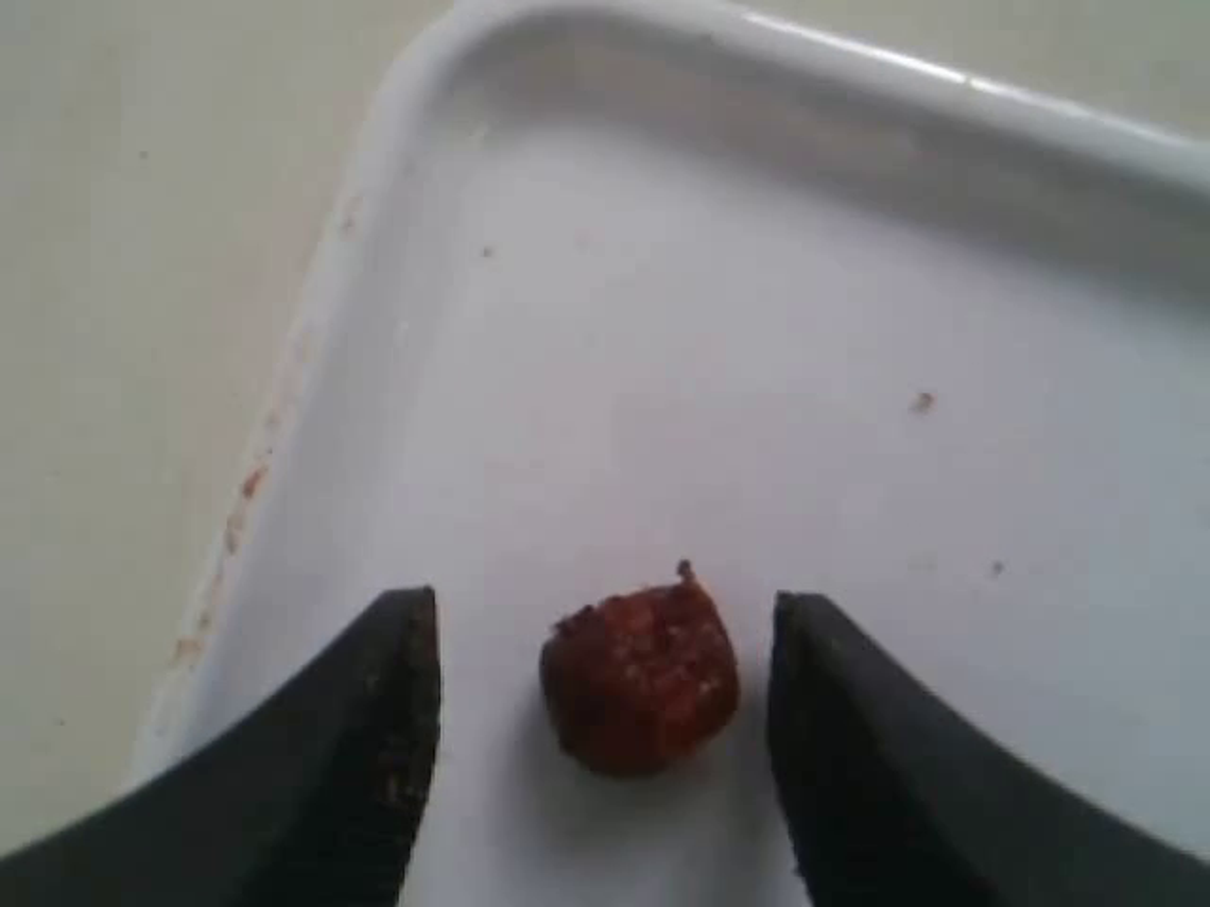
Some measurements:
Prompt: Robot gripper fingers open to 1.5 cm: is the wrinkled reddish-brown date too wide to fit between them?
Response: yes

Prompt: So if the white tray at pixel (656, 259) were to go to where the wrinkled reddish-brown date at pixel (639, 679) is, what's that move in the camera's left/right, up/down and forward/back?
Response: left 0.3 cm / down 5.5 cm / back 2.2 cm

